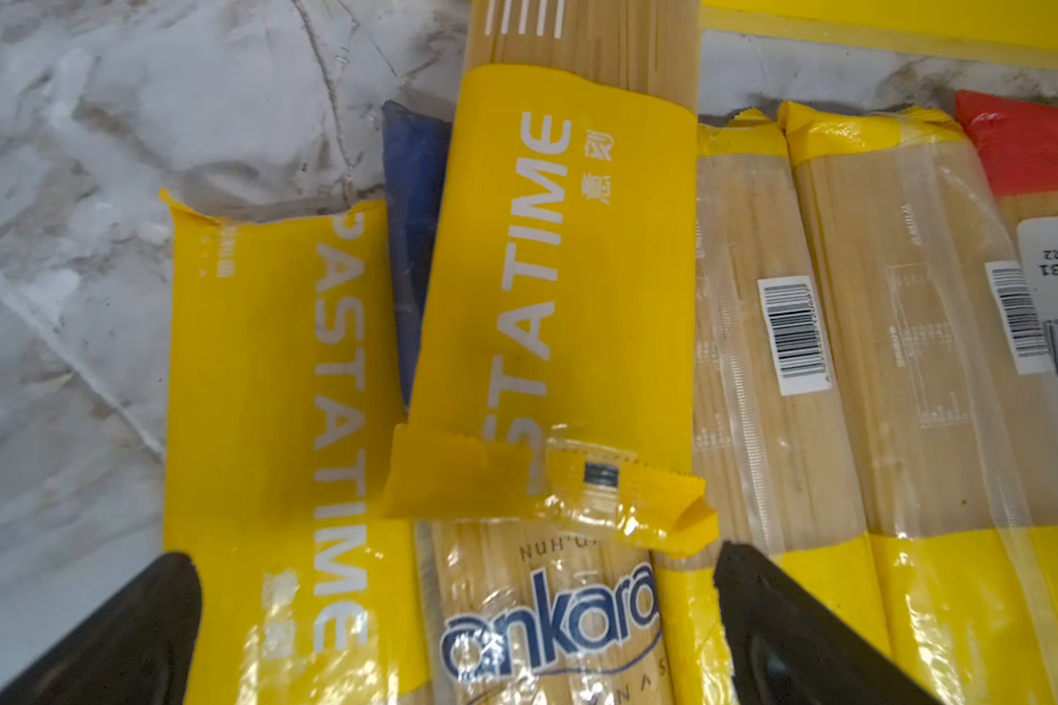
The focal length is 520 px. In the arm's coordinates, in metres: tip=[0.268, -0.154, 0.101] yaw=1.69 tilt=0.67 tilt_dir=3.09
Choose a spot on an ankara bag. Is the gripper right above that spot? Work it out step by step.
Ankara bag: pixel (548, 627)
Where the gripper would land: (434, 534)
Error right in the picture ≈ 0.036 m
Error up in the picture ≈ -0.029 m
Picture right, in the arm's axes = (cos(yaw), sin(yaw)) = (cos(1.69), sin(1.69)) = (-0.119, 0.993)
Picture up, in the arm's axes = (-sin(yaw), cos(yaw)) = (-0.993, -0.119)
Move = error right × picture right + error up × picture up = 0.036 × (-0.119, 0.993) + (-0.029) × (-0.993, -0.119) = (0.025, 0.039) m
Target = tip + move = (0.268, -0.154) + (0.025, 0.039) = (0.293, -0.115) m
Length of the move = √(0.025² + 0.039²) = 0.046 m
Lined up (within 0.02 m)? 0.046 ≥ 0.02, so no
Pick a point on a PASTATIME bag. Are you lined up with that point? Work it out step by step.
PASTATIME bag: pixel (280, 376)
Where the gripper would land: (434, 534)
Error right in the picture ≈ -0.045 m
Error up in the picture ≈ 0.039 m
Picture right, in the arm's axes = (cos(yaw), sin(yaw)) = (cos(1.69), sin(1.69)) = (-0.119, 0.993)
Picture up, in the arm's axes = (-sin(yaw), cos(yaw)) = (-0.993, -0.119)
Move = error right × picture right + error up × picture up = -0.045 × (-0.119, 0.993) + 0.039 × (-0.993, -0.119) = (-0.033, -0.049) m
Target = tip + move = (0.268, -0.154) + (-0.033, -0.049) = (0.235, -0.203) m
Length of the move = √((-0.033)² + (-0.049)²) = 0.059 m
Lined up (within 0.02 m)? 0.059 ≥ 0.02, so no
